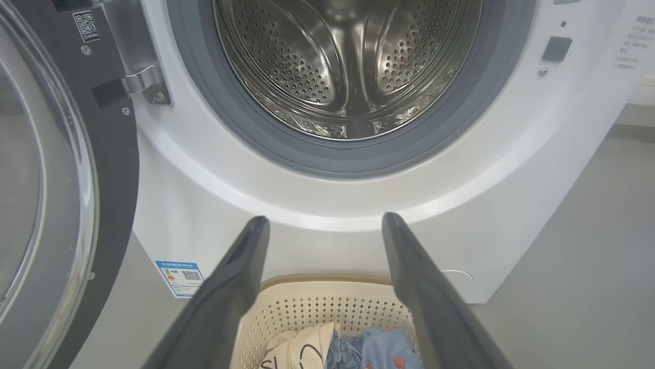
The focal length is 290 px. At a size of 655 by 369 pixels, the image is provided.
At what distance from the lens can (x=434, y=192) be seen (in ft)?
1.220

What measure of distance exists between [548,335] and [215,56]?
677 mm

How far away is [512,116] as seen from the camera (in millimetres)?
304

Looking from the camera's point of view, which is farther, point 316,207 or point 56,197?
point 316,207

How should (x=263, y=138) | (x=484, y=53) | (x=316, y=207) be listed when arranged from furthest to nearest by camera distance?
(x=316, y=207)
(x=263, y=138)
(x=484, y=53)

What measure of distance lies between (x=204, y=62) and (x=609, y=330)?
783 mm

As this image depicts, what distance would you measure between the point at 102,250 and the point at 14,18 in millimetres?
185

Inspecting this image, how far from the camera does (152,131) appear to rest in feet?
1.020

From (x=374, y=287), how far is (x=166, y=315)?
369 millimetres

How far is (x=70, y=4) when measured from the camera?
0.611 feet

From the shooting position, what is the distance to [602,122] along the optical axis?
0.287 metres

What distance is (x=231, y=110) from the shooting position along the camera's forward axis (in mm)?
306

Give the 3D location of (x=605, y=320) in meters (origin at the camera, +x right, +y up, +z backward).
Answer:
(0.524, -0.258, -0.520)

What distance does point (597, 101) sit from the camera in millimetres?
272

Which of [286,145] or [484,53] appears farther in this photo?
[286,145]

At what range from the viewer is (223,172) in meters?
0.356

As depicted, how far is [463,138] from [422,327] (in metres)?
0.296

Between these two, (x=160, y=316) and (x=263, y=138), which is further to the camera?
(x=160, y=316)

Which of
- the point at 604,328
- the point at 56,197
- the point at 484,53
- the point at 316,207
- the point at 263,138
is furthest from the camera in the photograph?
the point at 604,328

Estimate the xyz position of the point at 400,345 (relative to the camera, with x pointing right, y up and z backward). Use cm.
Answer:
(10.0, -22.1, -40.0)

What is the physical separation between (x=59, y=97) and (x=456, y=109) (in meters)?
0.342

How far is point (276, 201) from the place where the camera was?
387 millimetres

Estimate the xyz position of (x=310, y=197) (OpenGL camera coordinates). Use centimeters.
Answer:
(-2.3, -1.7, -38.3)
